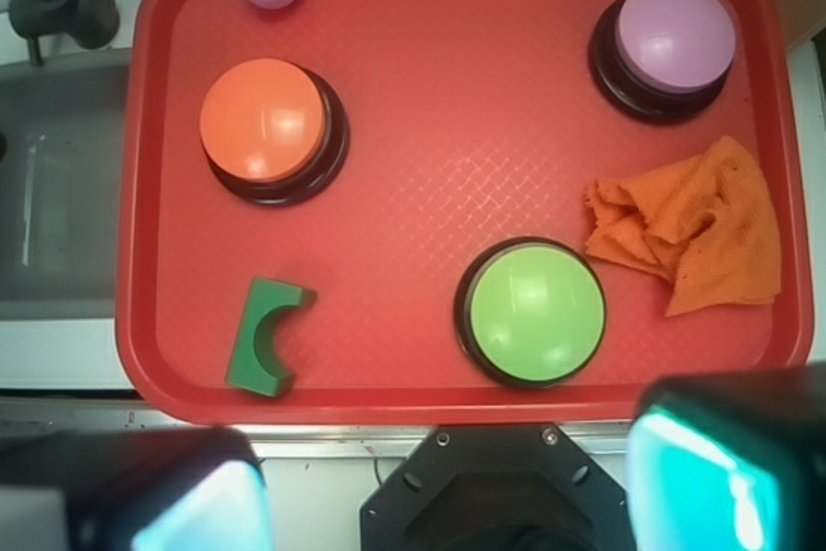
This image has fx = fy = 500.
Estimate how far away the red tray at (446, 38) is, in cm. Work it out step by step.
True span ≈ 40.0 cm
Opposite edges: (124, 178), (799, 178)
Apparent span = 799 - 124 = 675 px
Distance from the camera = focal length · true span / apparent span = 500 · 40.0 / 675 = 29.6 cm
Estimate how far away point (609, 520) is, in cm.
26.5
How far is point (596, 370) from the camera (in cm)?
28.8
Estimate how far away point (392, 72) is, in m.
0.300
